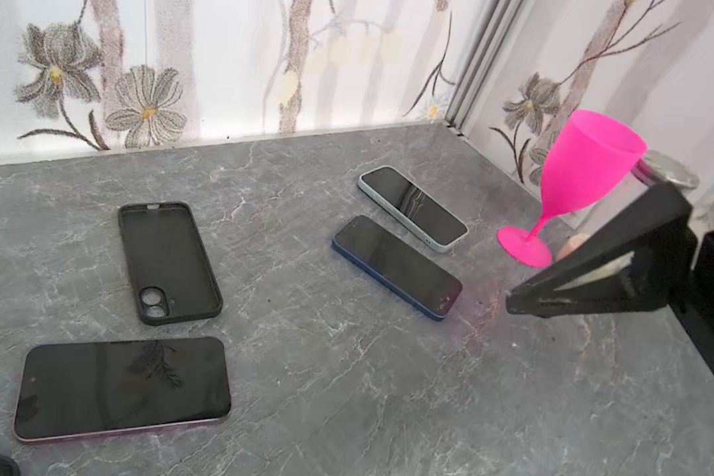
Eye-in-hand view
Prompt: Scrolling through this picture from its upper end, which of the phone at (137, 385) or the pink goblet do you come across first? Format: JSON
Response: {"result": "the pink goblet"}

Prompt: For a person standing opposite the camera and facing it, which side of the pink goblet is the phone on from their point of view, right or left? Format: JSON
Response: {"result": "right"}

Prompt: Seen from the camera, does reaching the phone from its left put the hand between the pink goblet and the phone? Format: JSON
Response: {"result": "no"}

